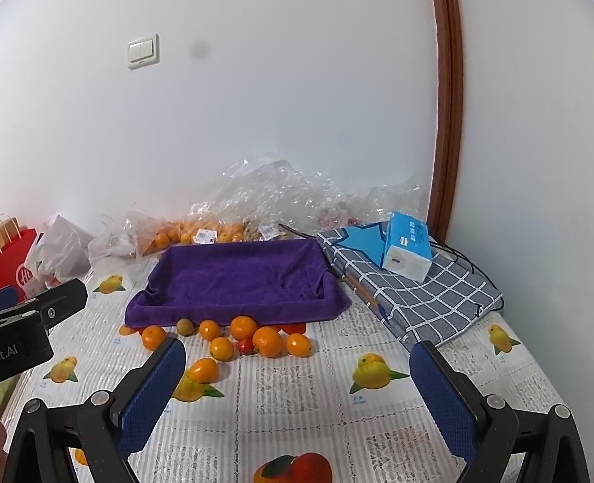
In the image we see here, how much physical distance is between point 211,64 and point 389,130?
0.491 metres

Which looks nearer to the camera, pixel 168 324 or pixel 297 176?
pixel 168 324

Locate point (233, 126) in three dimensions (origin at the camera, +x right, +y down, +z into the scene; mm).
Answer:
(-159, -293, 642)

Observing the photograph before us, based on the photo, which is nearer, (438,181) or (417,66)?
(417,66)

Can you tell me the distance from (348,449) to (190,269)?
458mm

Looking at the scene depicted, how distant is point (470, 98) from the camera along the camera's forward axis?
0.551 metres

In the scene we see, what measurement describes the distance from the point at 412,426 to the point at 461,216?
2.019 feet

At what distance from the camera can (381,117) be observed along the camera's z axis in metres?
0.661

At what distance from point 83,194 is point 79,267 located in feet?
0.738

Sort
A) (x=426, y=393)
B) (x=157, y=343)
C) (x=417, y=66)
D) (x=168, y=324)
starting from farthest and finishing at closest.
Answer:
(x=417, y=66) > (x=168, y=324) > (x=157, y=343) > (x=426, y=393)

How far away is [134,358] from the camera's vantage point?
34.4 centimetres

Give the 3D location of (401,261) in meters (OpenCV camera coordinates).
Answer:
(0.194, 0.035, 0.485)

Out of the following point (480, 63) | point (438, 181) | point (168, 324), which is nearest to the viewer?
point (168, 324)

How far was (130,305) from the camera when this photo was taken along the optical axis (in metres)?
0.405

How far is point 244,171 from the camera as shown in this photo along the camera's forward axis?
69.1 centimetres

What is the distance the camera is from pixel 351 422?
0.879ft

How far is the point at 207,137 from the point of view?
25.45 inches

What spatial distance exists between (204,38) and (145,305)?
24.76 inches

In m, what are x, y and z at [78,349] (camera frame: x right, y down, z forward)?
(-0.384, 0.179, 0.341)

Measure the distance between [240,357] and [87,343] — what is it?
292 mm

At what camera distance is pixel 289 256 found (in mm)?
574

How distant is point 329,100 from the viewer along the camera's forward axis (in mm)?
634

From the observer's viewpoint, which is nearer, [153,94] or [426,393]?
[426,393]
